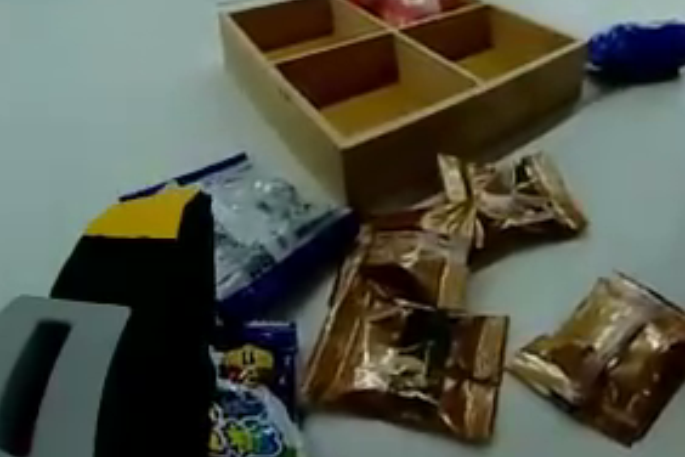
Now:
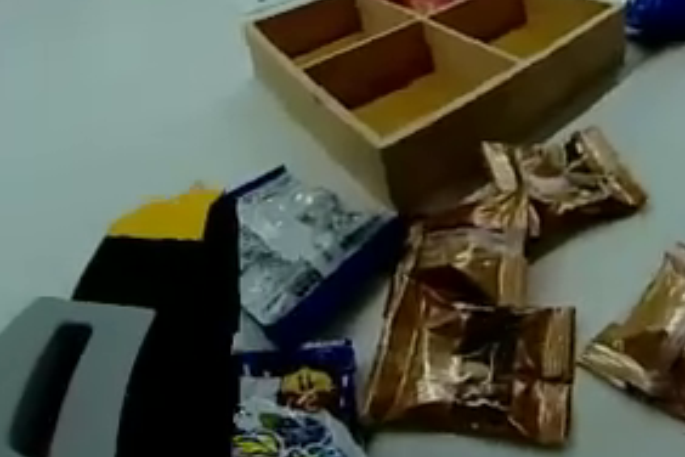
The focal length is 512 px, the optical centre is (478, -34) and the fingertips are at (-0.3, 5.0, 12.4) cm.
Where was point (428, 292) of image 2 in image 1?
[373, 287]
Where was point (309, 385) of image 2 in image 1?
[251, 361]
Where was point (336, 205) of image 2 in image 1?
[293, 196]
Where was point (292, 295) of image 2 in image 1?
[245, 275]
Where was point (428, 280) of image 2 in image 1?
[374, 276]
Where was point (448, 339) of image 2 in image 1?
[387, 332]
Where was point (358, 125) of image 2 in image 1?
[323, 123]
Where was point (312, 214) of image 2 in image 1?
[270, 202]
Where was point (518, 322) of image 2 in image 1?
[454, 324]
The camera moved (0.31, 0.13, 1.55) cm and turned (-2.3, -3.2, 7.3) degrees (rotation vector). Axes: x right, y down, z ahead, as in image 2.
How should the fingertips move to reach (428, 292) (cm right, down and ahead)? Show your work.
Same point in image 1: (373, 287)
Lens distortion: too large to triangulate
Depth ≈ 17.5 cm
Right of the camera ≈ -2.0 cm
Down from the camera ≈ 13.1 cm
Offset = (right, down, depth) - fingertips = (-2.0, 13.1, 17.5) - (-0.3, 5.0, 12.4) = (-1.7, 8.1, 5.1) cm
Is that point where the fingertips would close? no
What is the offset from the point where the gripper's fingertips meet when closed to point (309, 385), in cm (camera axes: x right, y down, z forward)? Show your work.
Same point in image 1: (251, 361)
Lens distortion: large, but it mostly cancels out here
Without the rotation = (251, 361) rotated by (2.3, 3.2, -7.3) degrees = (338, 344)
Shift in y = 344 - 385 = -41 px
Pixels from centre = 344 - (-34) = 378 px
Depth = (focal length · move down - pixels from centre · move ahead) / shift = (512 · 0.13 - 378 · 1.55) / (-41) = (66.56 - 585.9) / (-41) = -519.34 / (-41) = 12.7 cm
Right of the camera ≈ -5.9 cm
Down from the camera ≈ 14.7 cm
Offset = (right, down, depth) - fingertips = (-5.9, 14.7, 12.7) - (-0.3, 5.0, 12.4) = (-5.6, 9.7, 0.3) cm
Is that point where the fingertips would close? no
